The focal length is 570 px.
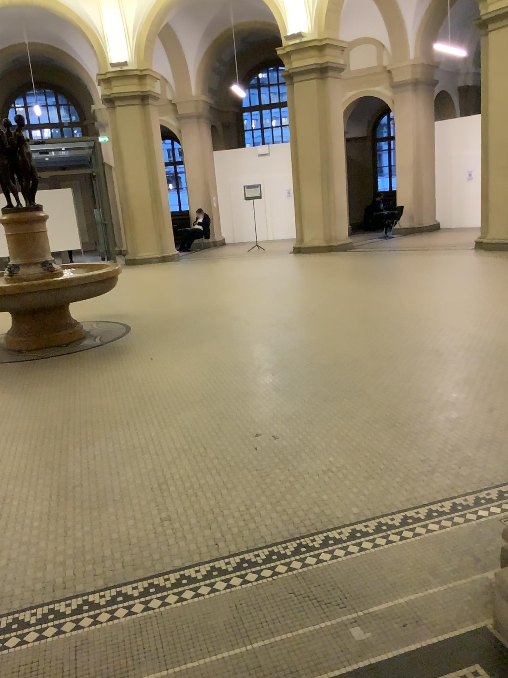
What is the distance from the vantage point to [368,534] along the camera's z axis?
242 cm

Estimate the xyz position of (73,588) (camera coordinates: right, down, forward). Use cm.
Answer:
(-71, 97, 225)

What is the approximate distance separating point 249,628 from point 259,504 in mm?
813

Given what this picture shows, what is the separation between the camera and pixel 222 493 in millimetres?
2881

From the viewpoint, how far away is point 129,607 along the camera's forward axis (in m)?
2.11

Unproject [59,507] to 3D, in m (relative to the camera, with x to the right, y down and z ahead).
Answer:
(-0.97, 0.84, 2.87)

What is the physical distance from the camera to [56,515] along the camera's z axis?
2.79 metres

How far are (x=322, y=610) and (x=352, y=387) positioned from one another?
2.32 meters

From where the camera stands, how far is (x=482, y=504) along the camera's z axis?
255 centimetres

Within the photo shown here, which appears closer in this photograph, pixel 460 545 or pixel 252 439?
pixel 460 545

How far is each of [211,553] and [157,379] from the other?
2.53m

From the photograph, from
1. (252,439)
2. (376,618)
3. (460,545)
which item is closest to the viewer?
(376,618)

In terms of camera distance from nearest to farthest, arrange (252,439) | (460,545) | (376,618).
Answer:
(376,618), (460,545), (252,439)

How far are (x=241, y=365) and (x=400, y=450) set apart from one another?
2.04m

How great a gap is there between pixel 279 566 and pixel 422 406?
1.83 meters

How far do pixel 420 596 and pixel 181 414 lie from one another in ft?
7.46

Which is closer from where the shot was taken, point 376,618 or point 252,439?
point 376,618

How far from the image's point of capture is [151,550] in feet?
8.02

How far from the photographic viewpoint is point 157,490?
2.96m

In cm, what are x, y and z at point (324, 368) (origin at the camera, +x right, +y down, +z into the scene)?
(58, 24, 468)

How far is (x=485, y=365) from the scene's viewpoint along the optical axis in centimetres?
440

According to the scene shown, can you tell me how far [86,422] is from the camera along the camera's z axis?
399cm
